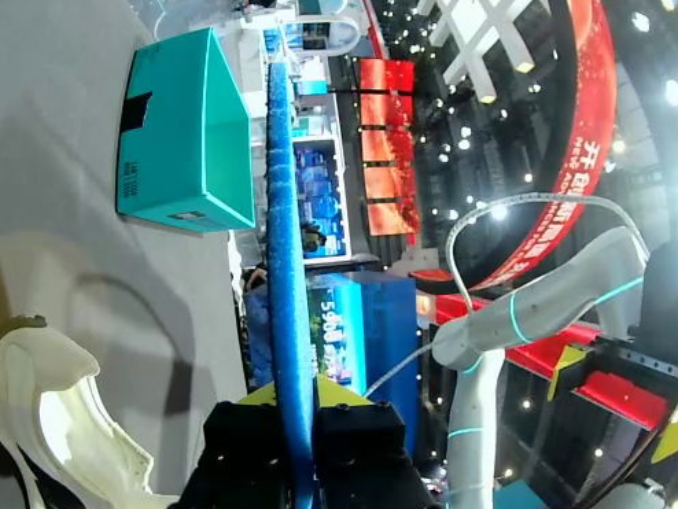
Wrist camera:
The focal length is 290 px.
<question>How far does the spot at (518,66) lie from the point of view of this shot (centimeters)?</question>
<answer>363.9 cm.</answer>
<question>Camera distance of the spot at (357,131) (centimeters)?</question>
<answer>686.4 cm.</answer>
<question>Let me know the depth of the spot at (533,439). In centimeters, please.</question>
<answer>382.8 cm.</answer>
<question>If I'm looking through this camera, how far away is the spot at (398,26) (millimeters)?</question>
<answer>6204 mm.</answer>
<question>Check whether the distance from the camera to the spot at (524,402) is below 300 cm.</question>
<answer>No.</answer>
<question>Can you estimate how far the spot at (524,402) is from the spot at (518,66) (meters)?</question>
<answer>6.271 m.</answer>
